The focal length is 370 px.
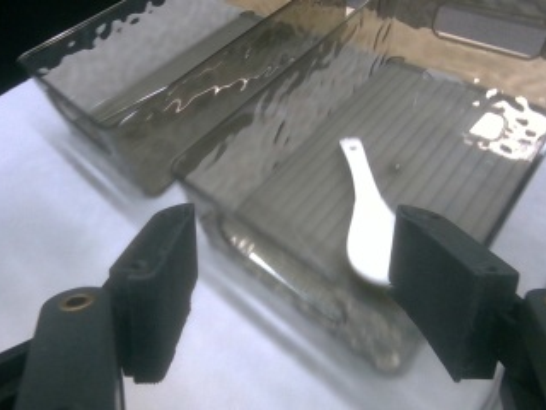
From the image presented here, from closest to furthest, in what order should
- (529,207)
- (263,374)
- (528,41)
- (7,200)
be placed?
(263,374) < (529,207) < (528,41) < (7,200)

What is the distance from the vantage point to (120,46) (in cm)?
36.4

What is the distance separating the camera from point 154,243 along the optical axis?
77mm

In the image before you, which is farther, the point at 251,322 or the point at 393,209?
the point at 393,209

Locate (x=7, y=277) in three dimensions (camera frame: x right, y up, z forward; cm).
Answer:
(-19.5, -5.3, 26.4)

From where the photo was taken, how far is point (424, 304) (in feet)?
0.282

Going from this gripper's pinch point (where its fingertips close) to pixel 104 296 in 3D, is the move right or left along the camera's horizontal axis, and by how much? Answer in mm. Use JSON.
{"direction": "left", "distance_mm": 35}

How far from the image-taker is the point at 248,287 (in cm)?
23.9

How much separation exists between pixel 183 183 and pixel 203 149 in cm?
3.3

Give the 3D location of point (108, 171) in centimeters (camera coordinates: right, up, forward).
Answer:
(-14.4, 2.9, 31.8)

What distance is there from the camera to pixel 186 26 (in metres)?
0.408

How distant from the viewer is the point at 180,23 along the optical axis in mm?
400

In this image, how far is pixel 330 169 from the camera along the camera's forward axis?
0.287 m

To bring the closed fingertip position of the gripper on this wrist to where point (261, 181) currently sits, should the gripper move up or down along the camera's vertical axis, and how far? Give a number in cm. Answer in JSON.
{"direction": "up", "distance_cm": 2.4}

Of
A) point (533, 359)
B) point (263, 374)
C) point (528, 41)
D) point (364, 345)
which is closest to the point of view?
point (533, 359)

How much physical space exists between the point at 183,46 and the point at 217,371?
13.76 inches

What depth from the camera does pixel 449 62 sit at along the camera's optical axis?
1.081 ft

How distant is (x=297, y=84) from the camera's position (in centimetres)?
26.5

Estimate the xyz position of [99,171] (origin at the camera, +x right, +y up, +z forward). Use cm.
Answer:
(-15.2, 2.9, 31.9)

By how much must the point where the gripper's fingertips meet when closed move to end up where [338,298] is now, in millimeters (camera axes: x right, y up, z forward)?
(23, -33, 47)

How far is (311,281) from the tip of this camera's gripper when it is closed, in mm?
62

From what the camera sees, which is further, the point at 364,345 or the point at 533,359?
the point at 364,345

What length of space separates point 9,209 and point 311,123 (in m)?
0.264

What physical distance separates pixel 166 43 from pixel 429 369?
38.7 centimetres

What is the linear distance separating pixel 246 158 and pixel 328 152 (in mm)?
74

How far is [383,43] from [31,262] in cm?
34.5

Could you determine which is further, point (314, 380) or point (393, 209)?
point (393, 209)
